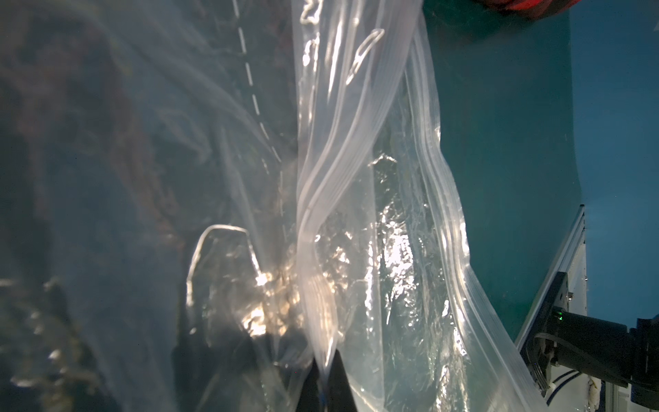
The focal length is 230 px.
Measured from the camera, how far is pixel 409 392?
0.457 feet

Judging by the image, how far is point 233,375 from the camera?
84mm

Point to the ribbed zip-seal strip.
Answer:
(450, 199)

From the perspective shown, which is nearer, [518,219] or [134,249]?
[134,249]

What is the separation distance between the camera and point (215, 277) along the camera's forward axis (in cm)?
7.8

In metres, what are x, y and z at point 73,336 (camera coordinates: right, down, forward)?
(-0.068, 0.031, 0.061)

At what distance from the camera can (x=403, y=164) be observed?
11.9 centimetres

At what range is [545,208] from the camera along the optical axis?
29.1 cm

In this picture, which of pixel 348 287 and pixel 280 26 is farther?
pixel 348 287

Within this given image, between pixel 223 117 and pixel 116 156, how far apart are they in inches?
1.16

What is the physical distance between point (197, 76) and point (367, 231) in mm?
86

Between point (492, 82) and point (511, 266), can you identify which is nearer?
point (492, 82)

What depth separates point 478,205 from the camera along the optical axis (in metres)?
0.181

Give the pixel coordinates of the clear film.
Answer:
(321, 330)

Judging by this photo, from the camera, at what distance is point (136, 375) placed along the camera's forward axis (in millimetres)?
68

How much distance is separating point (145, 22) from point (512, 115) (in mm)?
273

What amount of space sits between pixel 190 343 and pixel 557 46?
0.473 metres

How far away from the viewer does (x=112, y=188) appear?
60 millimetres

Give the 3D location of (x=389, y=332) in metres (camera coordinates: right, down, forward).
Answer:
(0.034, 0.061, 0.127)
